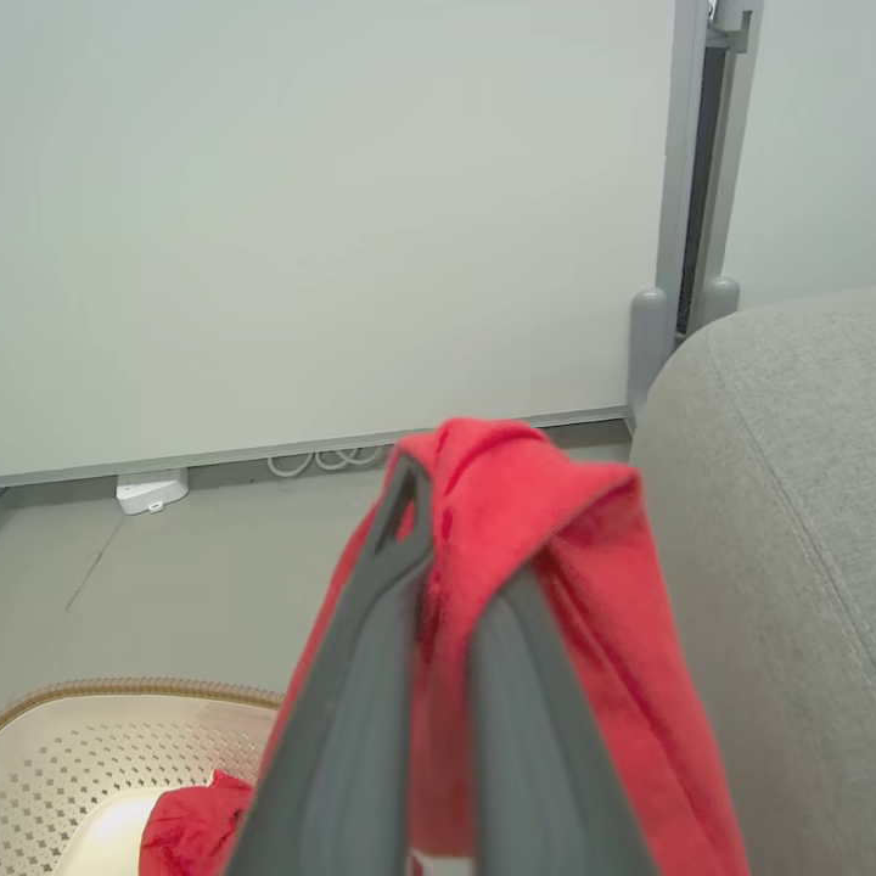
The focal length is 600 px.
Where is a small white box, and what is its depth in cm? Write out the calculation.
Position in the image: (152, 488)
Endpoints: (116, 496), (187, 488)
Size in pixels = √((187 − 116)² + (496 − 488)²) = 71 px
Physical size ≈ 9.7 cm
Distance = focal length × physical size ÷ size in pixels = 600 × 9.7 ÷ 71 = 82.0 cm
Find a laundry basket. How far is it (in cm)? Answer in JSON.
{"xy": [71, 762], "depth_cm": 48.0}
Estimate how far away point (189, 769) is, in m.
0.498
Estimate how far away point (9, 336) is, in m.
0.691
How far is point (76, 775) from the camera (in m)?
0.487
